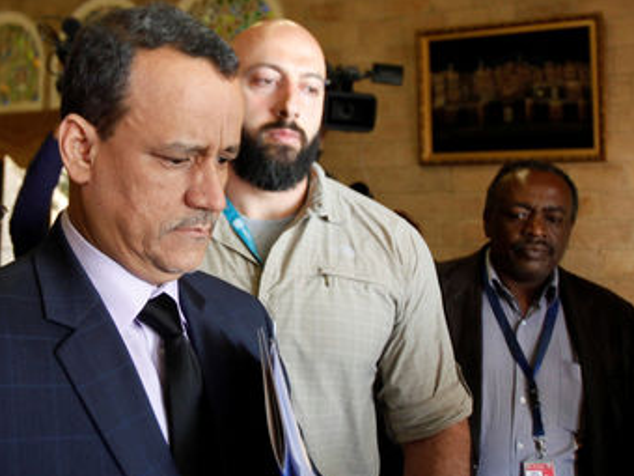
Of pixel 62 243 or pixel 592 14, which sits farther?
pixel 592 14

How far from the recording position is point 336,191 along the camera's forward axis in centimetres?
222

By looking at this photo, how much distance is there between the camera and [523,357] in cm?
290

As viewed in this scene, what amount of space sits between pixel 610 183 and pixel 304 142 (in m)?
3.28

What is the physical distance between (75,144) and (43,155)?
1.02 feet

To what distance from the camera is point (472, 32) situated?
5.28 meters

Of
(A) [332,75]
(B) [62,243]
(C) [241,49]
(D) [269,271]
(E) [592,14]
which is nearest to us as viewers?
(B) [62,243]

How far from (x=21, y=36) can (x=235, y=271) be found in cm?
616

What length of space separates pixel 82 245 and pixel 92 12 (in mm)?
5906

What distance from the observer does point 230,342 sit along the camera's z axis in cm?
150

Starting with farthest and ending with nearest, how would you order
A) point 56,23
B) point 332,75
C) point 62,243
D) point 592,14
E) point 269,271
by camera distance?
point 56,23 → point 592,14 → point 332,75 → point 269,271 → point 62,243

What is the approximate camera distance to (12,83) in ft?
24.0

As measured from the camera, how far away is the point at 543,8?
201 inches

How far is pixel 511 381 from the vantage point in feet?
9.41

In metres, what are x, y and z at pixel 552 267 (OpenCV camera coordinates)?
(0.99, 0.13, 3.11)

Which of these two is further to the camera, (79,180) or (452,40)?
(452,40)

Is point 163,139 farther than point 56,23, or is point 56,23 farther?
point 56,23

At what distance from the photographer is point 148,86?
1475mm

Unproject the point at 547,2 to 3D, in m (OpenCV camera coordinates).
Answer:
(1.57, -1.59, 5.09)

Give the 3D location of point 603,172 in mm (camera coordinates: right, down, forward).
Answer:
(1888, -425, 4878)

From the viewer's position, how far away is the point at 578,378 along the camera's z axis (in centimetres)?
285

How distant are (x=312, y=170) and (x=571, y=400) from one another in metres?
1.40

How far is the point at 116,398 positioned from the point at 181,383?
0.15 m
